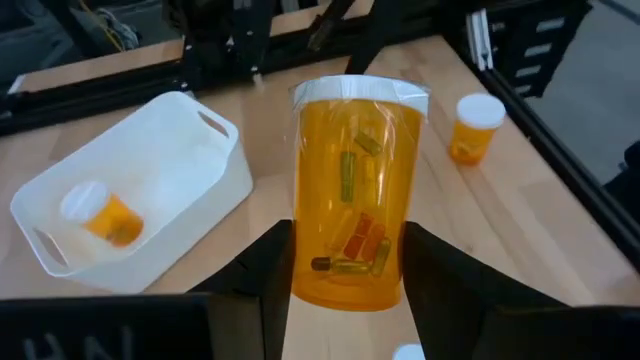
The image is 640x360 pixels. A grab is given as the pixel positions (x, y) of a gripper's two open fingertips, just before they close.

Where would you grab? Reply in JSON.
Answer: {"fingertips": [[442, 123], [507, 138]]}

